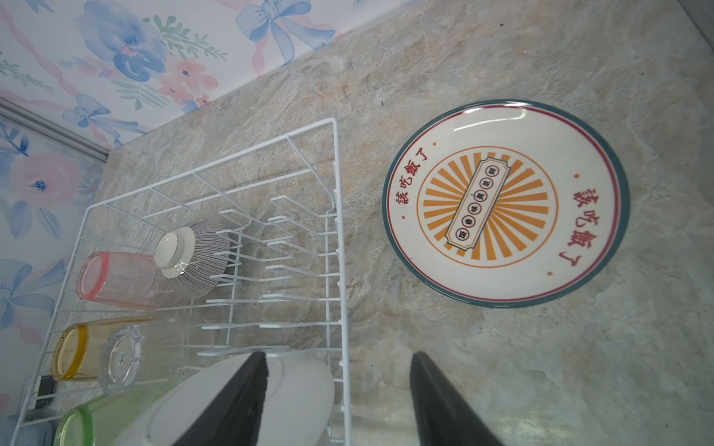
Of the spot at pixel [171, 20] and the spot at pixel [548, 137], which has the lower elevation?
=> the spot at pixel [548, 137]
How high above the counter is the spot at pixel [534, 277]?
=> approx. 0.027 m
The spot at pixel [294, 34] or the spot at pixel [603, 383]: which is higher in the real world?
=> the spot at pixel [294, 34]
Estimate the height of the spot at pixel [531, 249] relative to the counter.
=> approx. 0.019 m
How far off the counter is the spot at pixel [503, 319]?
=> approx. 0.000 m
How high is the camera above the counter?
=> approx. 0.293 m
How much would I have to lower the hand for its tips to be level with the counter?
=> approx. 0.197 m
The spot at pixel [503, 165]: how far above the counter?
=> approx. 0.018 m
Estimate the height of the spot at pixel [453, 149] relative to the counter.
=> approx. 0.019 m
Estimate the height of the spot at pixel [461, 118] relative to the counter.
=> approx. 0.031 m
